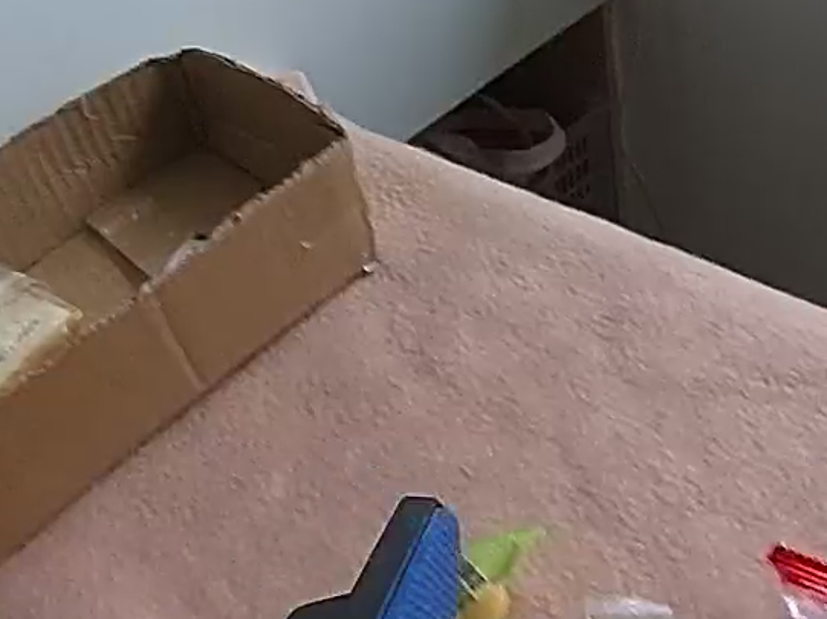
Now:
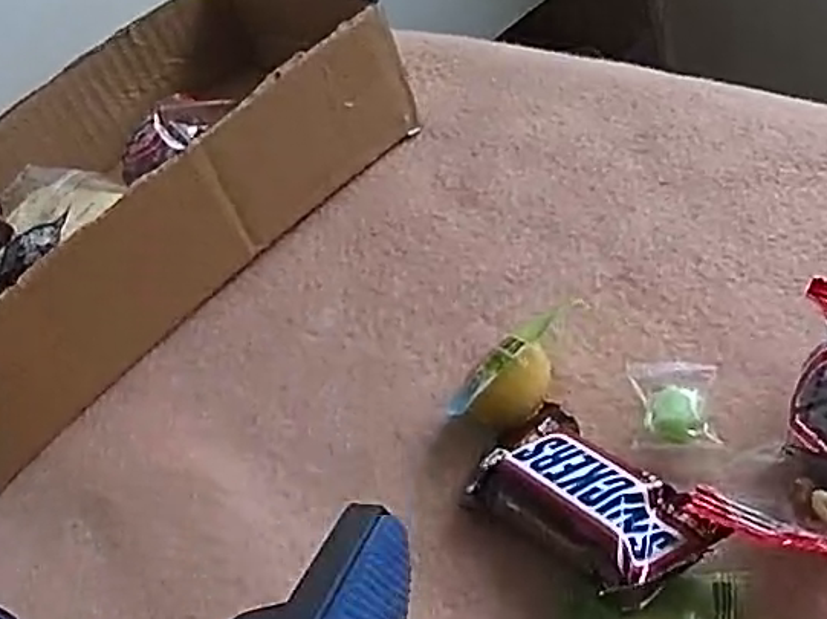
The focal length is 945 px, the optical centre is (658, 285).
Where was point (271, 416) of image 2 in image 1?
[219, 592]
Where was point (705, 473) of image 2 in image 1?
out of view
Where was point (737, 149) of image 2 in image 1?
[704, 348]
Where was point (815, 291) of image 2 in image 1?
[777, 554]
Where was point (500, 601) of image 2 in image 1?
out of view
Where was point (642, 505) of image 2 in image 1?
out of view
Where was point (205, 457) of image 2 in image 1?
out of view
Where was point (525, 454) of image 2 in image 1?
out of view
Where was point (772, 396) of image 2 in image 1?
out of view
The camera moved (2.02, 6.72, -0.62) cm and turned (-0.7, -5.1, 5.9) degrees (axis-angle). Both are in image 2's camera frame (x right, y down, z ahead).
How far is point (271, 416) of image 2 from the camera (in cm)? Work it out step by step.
Match in image 1: (219, 592)
Lens distortion: too large to triangulate
Depth by eye ≈ 29.5 cm
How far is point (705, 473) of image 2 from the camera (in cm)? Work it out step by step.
Match in image 1: out of view, so can't triangulate
Depth by eye ≈ 24.7 cm
